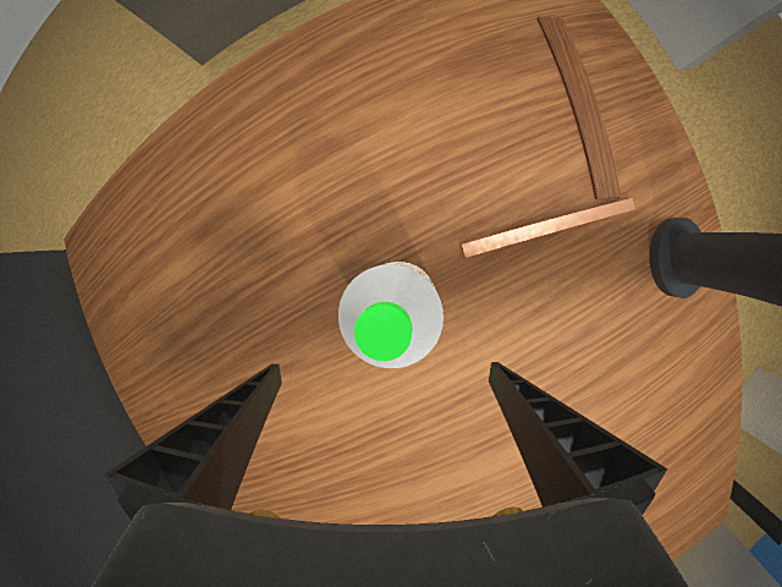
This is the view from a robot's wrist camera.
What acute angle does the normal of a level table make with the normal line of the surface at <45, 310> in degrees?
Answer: ~90 degrees
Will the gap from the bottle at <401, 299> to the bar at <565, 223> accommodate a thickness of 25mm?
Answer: yes
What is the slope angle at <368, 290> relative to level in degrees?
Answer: ~53 degrees
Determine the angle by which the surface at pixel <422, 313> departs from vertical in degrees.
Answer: ~37 degrees
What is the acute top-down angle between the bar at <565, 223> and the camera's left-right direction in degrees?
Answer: ~17 degrees
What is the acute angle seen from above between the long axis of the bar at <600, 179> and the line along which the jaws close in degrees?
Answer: ~80 degrees
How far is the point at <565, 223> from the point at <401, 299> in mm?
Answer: ~198mm
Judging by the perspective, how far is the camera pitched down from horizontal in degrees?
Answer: ~82 degrees
